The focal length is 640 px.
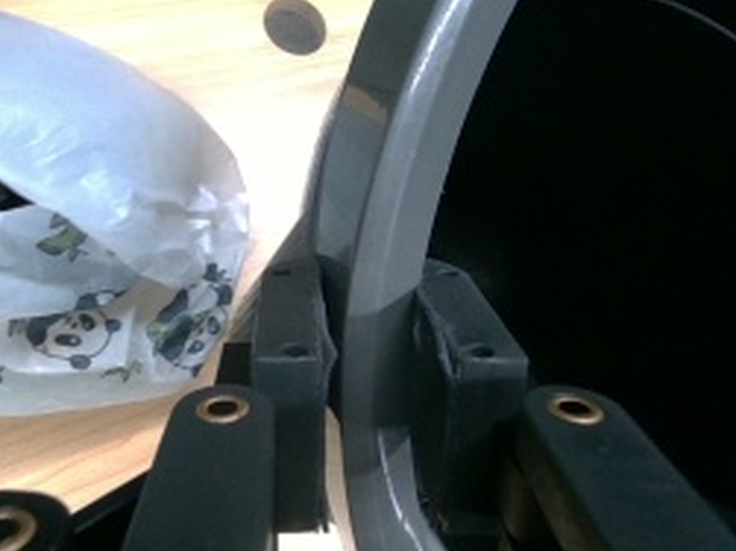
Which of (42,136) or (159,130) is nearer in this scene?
(42,136)

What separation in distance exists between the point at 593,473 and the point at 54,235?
0.245 meters

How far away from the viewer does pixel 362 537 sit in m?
0.096

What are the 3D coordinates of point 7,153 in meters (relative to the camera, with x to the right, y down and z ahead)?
(-0.132, -0.045, 0.218)

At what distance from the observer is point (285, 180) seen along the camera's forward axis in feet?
1.471

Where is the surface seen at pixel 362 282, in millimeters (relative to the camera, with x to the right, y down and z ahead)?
(-1, 1, 90)

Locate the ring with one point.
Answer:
[409,200]

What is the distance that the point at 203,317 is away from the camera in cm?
34.7

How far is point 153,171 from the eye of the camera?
0.279 meters

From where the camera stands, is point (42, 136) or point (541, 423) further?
point (42, 136)

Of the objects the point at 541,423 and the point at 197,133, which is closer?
the point at 541,423

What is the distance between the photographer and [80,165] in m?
0.245

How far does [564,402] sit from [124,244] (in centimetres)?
22.6

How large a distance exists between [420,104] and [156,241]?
0.222m

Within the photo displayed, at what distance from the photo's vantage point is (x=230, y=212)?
1.192ft

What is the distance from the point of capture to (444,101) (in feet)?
0.286

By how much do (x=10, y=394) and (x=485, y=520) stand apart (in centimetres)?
30.4

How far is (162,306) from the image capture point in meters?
0.327
